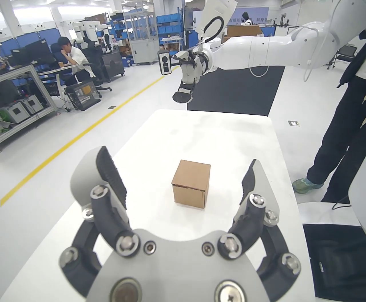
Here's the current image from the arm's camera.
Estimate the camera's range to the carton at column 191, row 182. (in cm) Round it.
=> 31
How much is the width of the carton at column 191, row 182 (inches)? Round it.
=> 3
